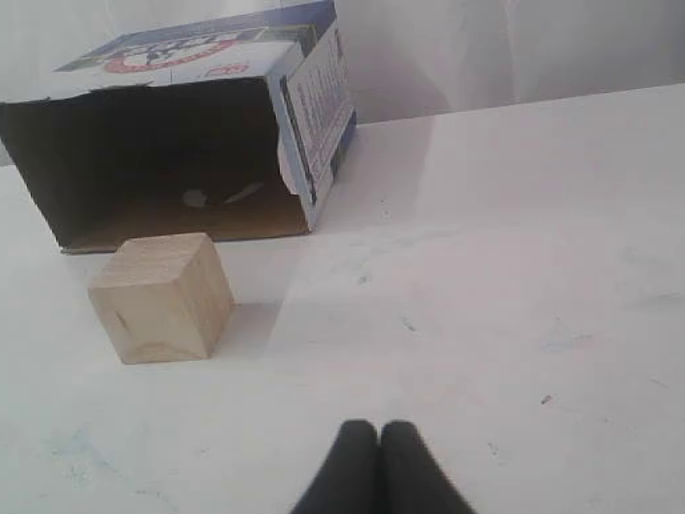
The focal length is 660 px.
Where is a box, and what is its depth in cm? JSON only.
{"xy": [192, 125], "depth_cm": 69.5}
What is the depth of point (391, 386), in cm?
36.9
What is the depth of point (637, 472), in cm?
30.3
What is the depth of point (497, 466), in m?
0.315
